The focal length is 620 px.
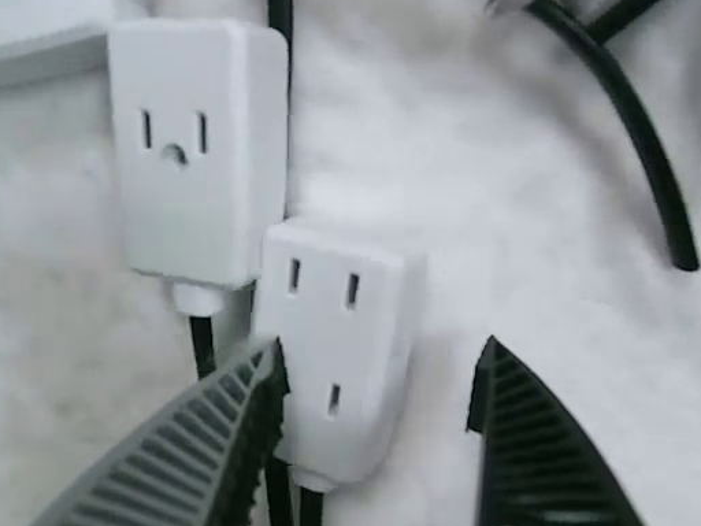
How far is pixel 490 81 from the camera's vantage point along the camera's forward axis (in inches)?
4.76

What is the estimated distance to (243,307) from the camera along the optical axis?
0.140 m

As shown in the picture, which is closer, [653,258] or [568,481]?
[568,481]

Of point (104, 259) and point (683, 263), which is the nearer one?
point (683, 263)

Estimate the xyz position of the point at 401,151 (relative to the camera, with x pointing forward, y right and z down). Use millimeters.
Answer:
(127, 11, -23)

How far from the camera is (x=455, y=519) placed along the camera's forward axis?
0.469ft

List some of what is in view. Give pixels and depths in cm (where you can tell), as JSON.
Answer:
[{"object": "white outlet socket", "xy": [336, 334], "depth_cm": 12.1}, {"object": "black cable", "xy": [607, 67]}]

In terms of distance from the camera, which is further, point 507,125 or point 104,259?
point 104,259

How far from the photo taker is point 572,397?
0.434 feet

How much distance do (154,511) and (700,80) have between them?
11.7 cm

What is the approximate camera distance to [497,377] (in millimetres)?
114

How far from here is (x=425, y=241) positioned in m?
0.130

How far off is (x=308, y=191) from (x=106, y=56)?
0.050 m

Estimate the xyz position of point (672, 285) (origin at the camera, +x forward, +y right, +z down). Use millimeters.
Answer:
(124, 62, 4)

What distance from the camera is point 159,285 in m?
0.143

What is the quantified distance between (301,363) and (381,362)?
1.6 cm

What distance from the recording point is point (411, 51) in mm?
122

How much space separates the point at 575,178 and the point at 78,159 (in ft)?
0.353
